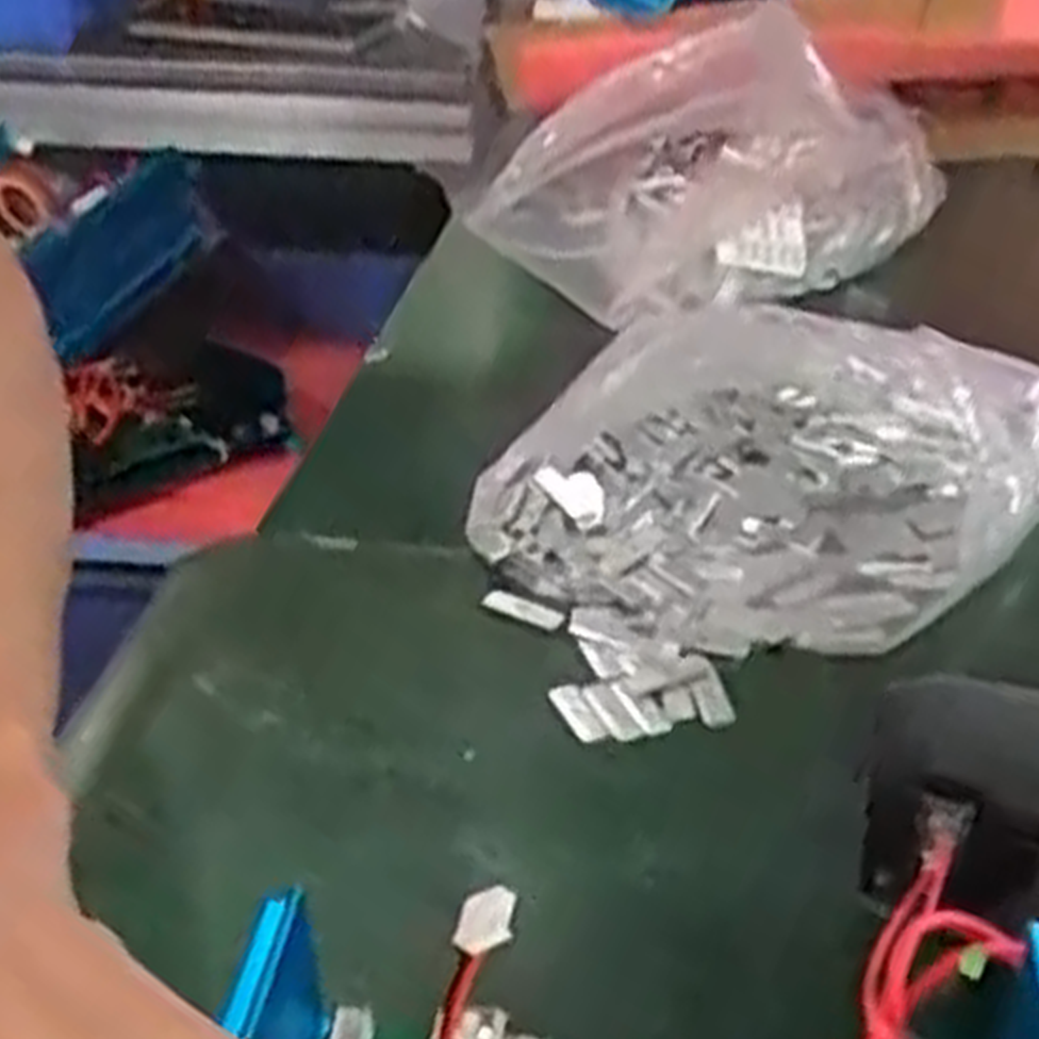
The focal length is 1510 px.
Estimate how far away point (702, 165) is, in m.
0.57
